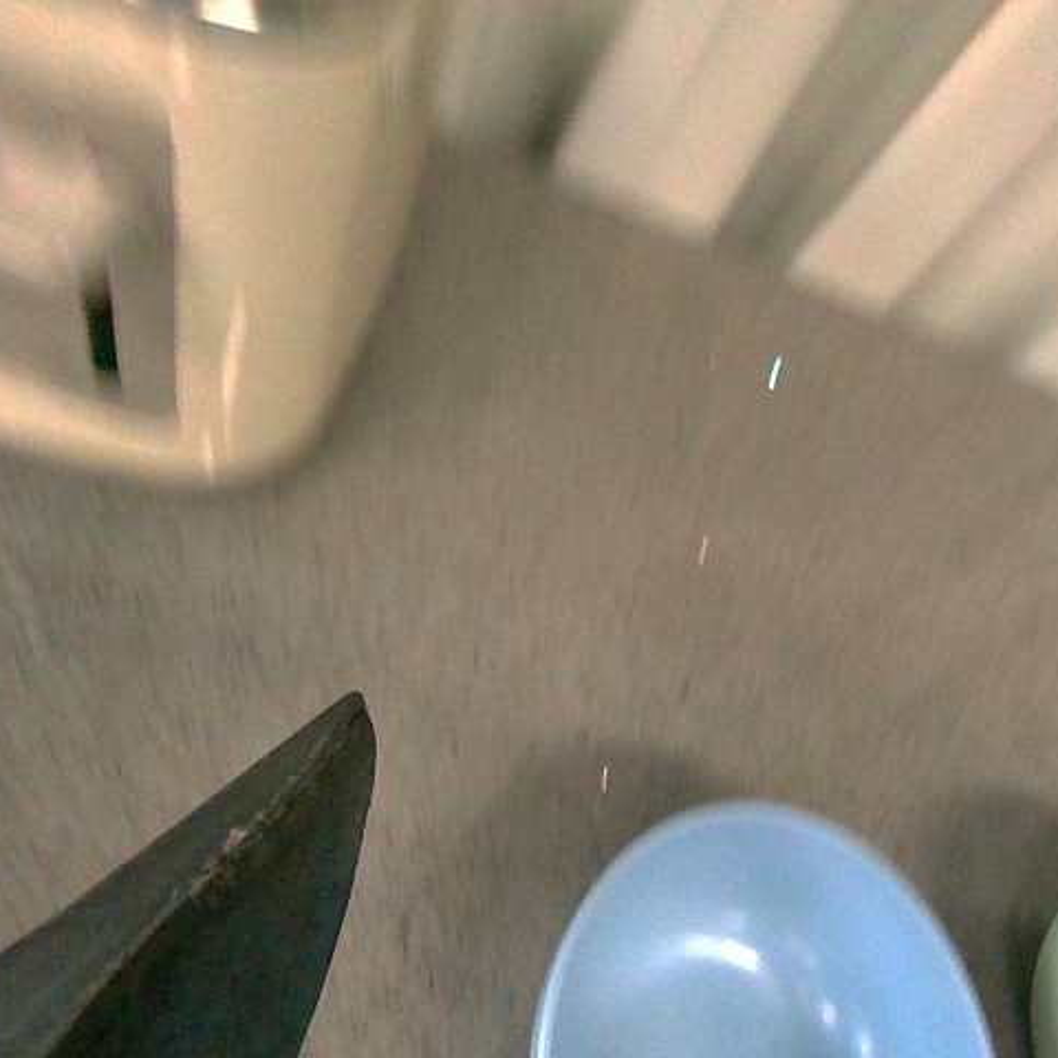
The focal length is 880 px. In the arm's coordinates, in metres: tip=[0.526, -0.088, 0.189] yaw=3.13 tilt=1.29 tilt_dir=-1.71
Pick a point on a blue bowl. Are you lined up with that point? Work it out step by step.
Blue bowl: pixel (761, 937)
Spot straight below the gripper: below the image
Gap right in the image ≈ 0.103 m
Gap up in the image ≈ 0.040 m
Image right, in the arm's axes = (cos(yaw), sin(yaw)) = (cos(3.13), sin(3.13)) = (-1.000, 0.012)
Image up, in the arm's axes = (-sin(yaw), cos(yaw)) = (-0.012, -1.000)
Move = gap right × image right + gap up × image up = 0.103 × (-1.000, 0.012) + 0.040 × (-0.012, -1.000) = (-0.103, -0.039) m
Goal = tip + move = (0.526, -0.088) + (-0.103, -0.039) = (0.423, -0.127) m
Length of the move = √((-0.103)² + (-0.039)²) = 0.110 m
Lined up (within 0.02 m)? 0.110 ≥ 0.02, so no
